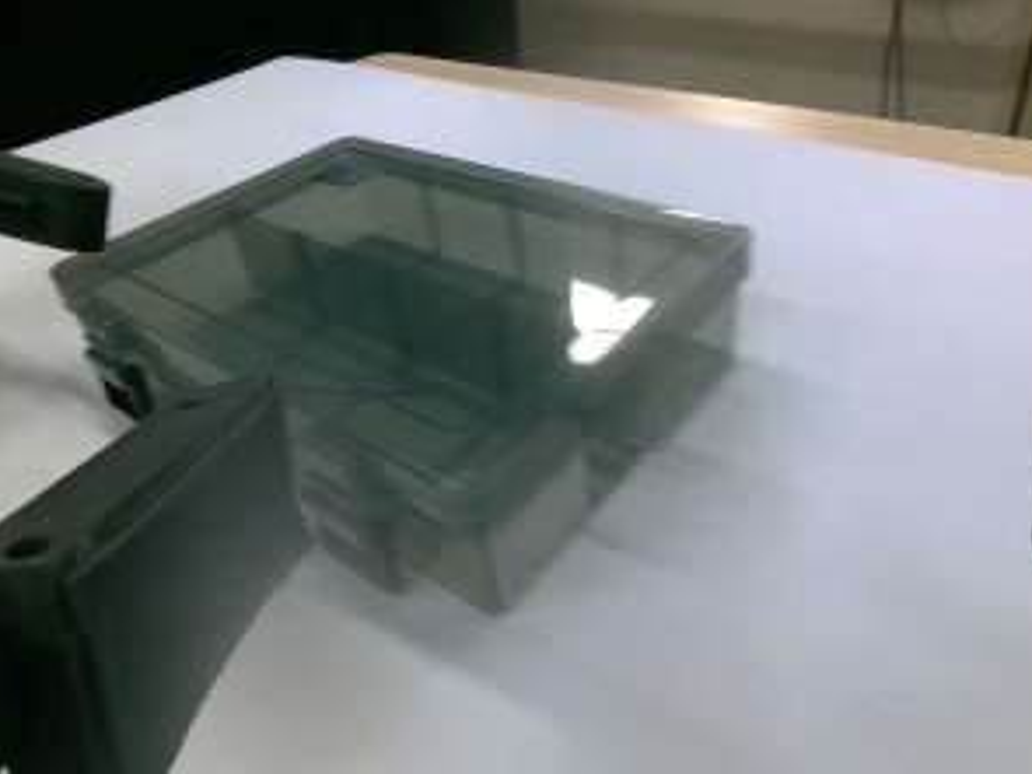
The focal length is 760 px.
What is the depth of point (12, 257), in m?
0.374
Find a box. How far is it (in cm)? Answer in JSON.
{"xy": [477, 309], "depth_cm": 22.8}
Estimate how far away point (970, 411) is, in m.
0.230
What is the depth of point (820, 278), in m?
0.296
